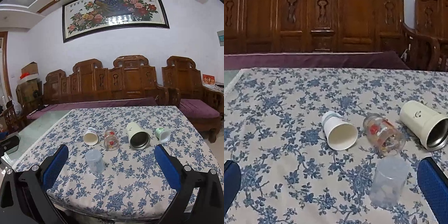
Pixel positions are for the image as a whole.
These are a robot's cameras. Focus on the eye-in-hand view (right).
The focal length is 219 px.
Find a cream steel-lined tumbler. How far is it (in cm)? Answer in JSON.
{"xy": [426, 124], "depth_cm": 46.4}
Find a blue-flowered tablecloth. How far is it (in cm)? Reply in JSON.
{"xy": [294, 199], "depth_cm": 36.4}
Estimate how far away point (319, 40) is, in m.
1.511
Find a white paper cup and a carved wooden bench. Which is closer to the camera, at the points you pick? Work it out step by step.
White paper cup: at (339, 130), depth ≈ 47.7 cm
Carved wooden bench: at (294, 24), depth ≈ 149.1 cm
Compare the depths: 47.7 < 149.1
Closer to the camera: white paper cup
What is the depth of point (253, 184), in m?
0.391
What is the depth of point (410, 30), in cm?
134.1
